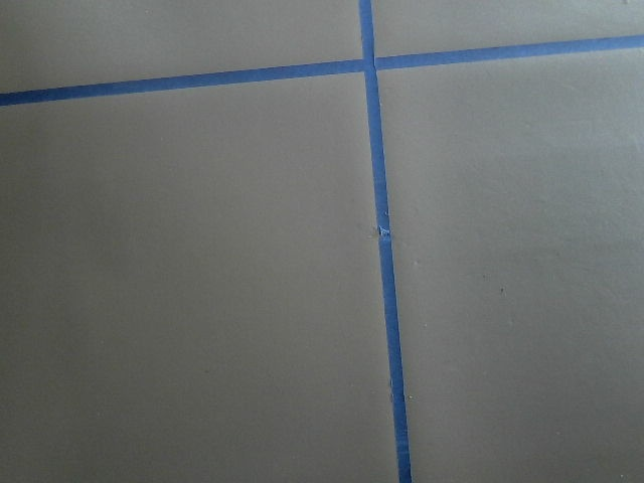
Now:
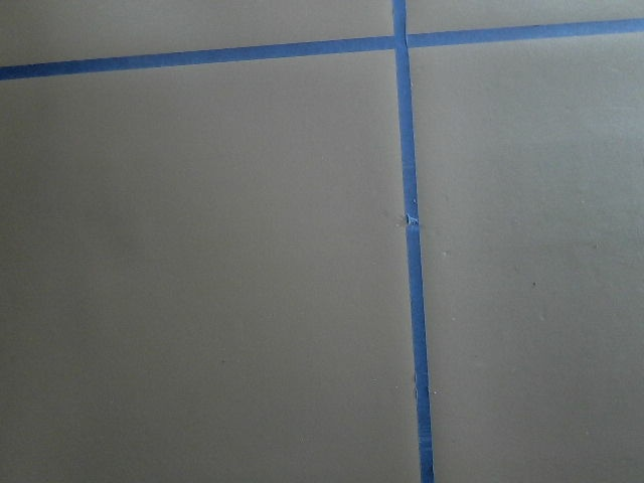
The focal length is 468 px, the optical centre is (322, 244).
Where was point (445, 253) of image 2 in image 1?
[416, 262]
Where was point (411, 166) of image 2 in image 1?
[382, 180]
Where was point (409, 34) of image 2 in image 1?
[377, 58]
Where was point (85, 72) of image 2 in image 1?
[74, 98]
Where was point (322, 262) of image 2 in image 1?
[299, 272]
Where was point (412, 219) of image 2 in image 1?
[384, 231]
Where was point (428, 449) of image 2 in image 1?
[405, 452]
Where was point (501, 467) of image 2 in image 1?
[476, 469]
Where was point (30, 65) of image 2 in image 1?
[23, 92]
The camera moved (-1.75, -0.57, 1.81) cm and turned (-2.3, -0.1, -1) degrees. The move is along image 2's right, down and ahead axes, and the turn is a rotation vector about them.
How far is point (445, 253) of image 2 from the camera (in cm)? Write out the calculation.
Same point in image 1: (416, 262)
Lens distortion: small
Corrected for the turn = (416, 262) rotated by (2.3, 0.1, 1) degrees = (417, 245)
Parallax in x = 417 − 445 = -28 px
Pixels from centre = 417 − 322 = 95 px
Depth = (focal length × move right − pixels from centre × move ahead) ÷ parallax = (468 × (-1.75) − 95 × 1.81) ÷ (-28) = (-819 − 171.95) ÷ (-28) = -990.95 ÷ (-28) = 35.4 cm
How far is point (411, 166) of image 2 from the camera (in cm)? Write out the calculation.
Same point in image 1: (382, 180)
Lens distortion: small
Corrected for the turn = (382, 180) rotated by (2.3, 0.1, 1) degrees = (384, 162)
Parallax in x = 384 − 411 = -27 px
Pixels from centre = 384 − 322 = 62 px
Depth = (focal length × move right − pixels from centre × move ahead) ÷ parallax = (468 × (-1.75) − 62 × 1.81) ÷ (-27) = (-819 − 112.22) ÷ (-27) = -931.22 ÷ (-27) = 34.5 cm
